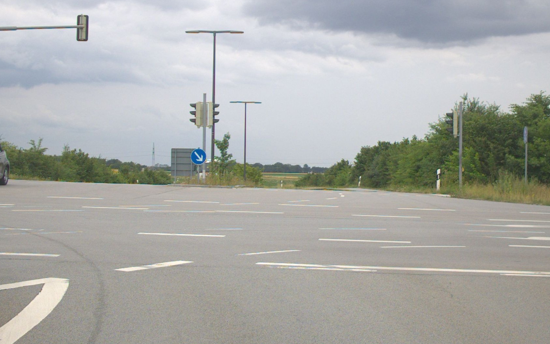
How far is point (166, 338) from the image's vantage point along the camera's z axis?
8871 mm

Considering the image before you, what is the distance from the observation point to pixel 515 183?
3851cm

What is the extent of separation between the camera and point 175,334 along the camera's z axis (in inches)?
357

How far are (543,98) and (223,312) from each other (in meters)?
42.1

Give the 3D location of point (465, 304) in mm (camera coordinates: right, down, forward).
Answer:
(1907, 1322, 11186)

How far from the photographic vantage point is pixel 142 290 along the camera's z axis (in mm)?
11541

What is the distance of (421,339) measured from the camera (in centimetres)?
916

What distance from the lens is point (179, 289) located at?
1156cm

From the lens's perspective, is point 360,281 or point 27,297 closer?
point 27,297

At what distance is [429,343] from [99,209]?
15613 millimetres

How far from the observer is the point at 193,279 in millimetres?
12570

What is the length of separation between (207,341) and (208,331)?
0.49 m

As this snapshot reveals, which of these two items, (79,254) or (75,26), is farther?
(75,26)

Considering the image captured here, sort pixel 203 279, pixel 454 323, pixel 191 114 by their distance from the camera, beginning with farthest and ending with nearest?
pixel 191 114 → pixel 203 279 → pixel 454 323

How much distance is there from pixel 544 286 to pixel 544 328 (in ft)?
10.1

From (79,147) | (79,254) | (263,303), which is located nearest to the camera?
(263,303)

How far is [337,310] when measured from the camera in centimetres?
1060

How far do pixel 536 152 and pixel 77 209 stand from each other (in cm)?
2853

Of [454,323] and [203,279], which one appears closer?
[454,323]

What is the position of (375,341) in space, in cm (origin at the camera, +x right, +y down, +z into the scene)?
(82, 137, 909)

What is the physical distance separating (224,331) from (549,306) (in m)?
3.74

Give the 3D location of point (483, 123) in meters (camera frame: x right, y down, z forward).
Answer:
(9.26, -2.12, 49.43)

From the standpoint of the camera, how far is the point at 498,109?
50.5 metres
